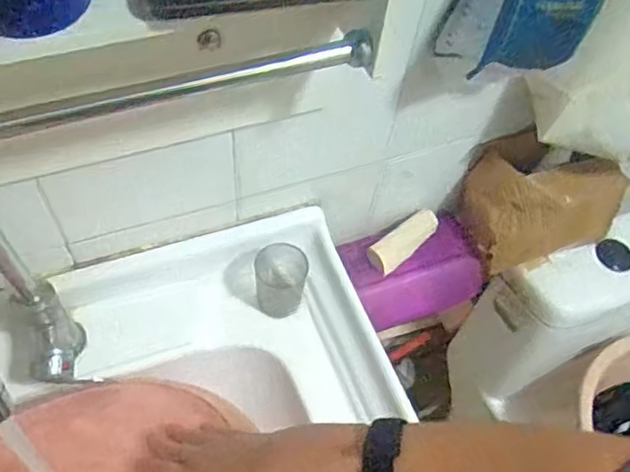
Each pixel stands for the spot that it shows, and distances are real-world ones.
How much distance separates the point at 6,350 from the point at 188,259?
235mm

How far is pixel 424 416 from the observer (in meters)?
1.322

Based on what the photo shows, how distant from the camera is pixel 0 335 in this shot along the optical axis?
68.0cm

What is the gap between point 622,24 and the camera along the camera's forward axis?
85.4 centimetres

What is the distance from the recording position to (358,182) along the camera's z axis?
0.817 m

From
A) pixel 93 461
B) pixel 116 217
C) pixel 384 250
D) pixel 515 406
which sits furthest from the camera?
pixel 515 406

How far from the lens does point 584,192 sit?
826 millimetres

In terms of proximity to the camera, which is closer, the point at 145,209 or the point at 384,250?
the point at 145,209

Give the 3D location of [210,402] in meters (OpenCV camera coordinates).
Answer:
(-0.099, 0.159, 0.566)

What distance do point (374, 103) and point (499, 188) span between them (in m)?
0.260

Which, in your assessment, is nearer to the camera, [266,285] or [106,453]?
[106,453]

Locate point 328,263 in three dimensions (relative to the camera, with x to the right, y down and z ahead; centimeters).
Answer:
(1.7, 3.5, 75.6)

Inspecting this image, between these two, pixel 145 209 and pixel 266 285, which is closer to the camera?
pixel 145 209

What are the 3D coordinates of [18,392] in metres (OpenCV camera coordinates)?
(-0.342, 0.181, 0.688)

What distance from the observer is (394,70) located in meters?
0.657

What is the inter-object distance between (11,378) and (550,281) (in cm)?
79.5

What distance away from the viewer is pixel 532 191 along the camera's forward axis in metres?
0.841

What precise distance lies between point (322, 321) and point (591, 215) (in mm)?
439

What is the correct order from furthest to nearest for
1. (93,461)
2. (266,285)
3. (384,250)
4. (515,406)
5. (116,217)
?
(515,406), (384,250), (266,285), (116,217), (93,461)

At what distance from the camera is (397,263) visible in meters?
0.877

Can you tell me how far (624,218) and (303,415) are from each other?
75.5 cm

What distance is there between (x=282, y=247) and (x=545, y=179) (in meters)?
0.376

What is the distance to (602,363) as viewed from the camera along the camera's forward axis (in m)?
1.008
